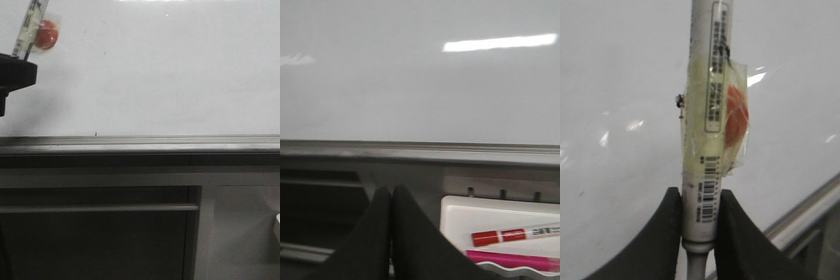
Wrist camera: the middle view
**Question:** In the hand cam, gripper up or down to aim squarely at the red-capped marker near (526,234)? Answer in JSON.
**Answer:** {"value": "down"}

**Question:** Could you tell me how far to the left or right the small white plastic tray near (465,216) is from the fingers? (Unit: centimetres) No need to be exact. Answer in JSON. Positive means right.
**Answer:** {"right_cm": 10}

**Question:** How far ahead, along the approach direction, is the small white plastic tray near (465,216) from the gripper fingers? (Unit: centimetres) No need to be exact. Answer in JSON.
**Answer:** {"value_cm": 24}

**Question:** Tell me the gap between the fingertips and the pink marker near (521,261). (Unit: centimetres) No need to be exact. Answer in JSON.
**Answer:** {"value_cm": 31}

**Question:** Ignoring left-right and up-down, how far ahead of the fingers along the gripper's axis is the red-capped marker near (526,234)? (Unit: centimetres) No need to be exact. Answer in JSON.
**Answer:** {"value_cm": 21}

